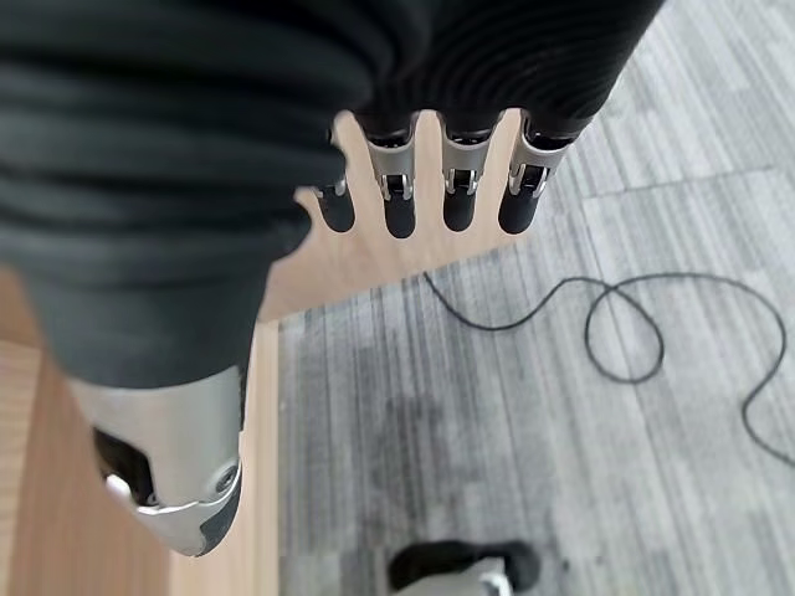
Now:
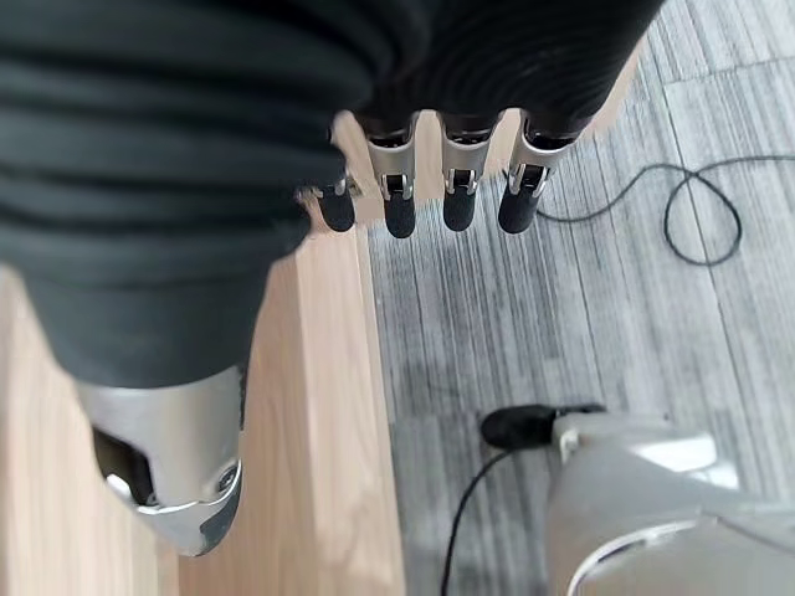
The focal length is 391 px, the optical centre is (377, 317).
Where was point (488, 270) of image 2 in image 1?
[407, 373]
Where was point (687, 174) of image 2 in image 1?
[606, 287]
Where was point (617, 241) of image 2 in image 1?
[540, 351]
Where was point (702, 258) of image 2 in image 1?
[626, 375]
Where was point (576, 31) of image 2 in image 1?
on the gripper
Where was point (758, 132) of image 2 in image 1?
[674, 249]
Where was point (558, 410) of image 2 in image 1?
[477, 551]
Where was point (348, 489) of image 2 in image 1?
out of view
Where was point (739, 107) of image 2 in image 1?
[654, 224]
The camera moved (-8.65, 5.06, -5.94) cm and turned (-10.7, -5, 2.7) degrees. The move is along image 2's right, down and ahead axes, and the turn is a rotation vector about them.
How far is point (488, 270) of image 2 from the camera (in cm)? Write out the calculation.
Match in image 1: (407, 373)
Lens distortion: small
Without the rotation = (407, 373) rotated by (10.7, 5, -2.7) degrees = (442, 297)
Shift in x = 442 - 488 = -46 px
Pixels from centre = 442 - 377 = 65 px
Depth = (focal length * move right - pixels from centre * move ahead) / shift = (391 * (-8.65) - 65 * (-5.94)) / (-46) = (-3382.15 - (-386.1)) / (-46) = -2996.05 / (-46) = 65.1 cm
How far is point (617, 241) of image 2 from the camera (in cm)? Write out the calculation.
Match in image 1: (540, 351)
Lens distortion: small
Without the rotation = (540, 351) rotated by (10.7, 5, -2.7) degrees = (582, 269)
Shift in x = 582 - 617 = -35 px
Pixels from centre = 582 - 377 = 205 px
Depth = (focal length * move right - pixels from centre * move ahead) / shift = (391 * (-8.65) - 205 * (-5.94)) / (-35) = (-3382.15 - (-1217.7)) / (-35) = -2164.45 / (-35) = 61.8 cm
